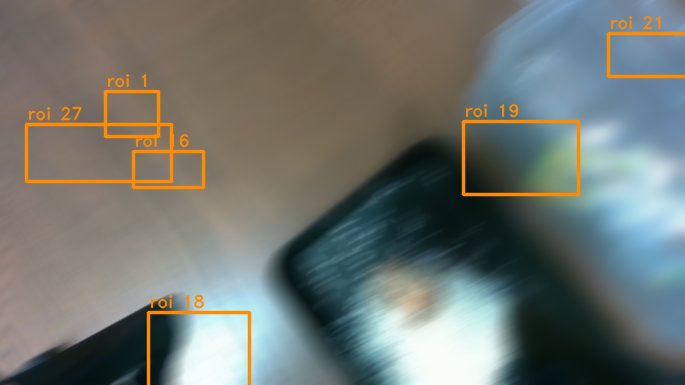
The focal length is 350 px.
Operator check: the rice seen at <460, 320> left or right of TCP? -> right
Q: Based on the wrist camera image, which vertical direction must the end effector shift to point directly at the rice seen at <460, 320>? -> down
